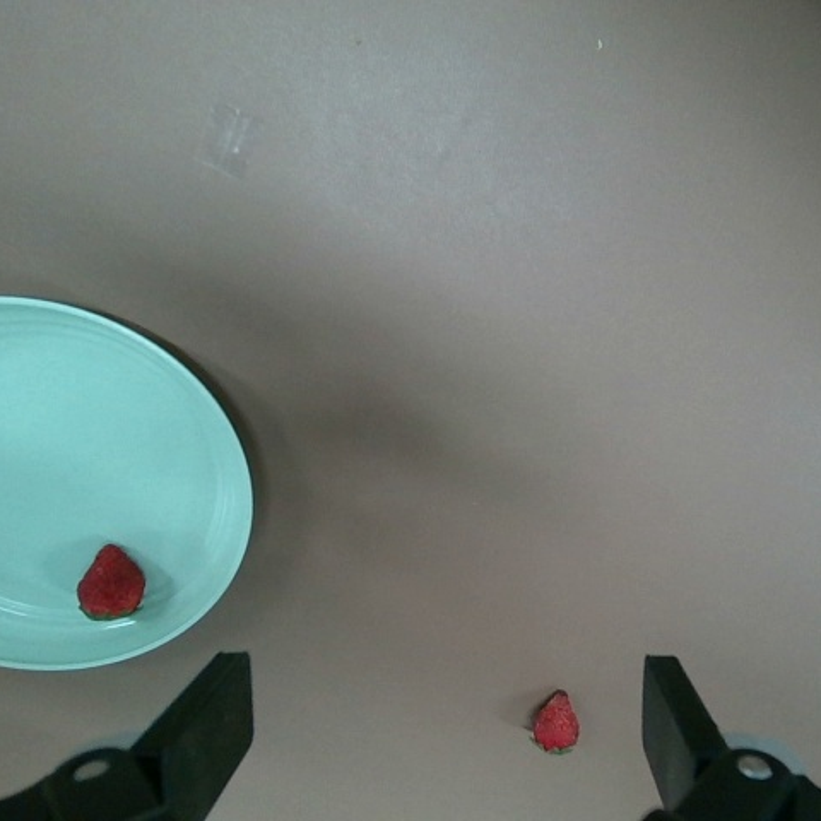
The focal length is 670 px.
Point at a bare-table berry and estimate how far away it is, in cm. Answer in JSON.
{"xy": [555, 720], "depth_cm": 42.9}
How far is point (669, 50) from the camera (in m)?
0.332
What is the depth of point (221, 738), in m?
0.133
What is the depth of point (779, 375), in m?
0.398
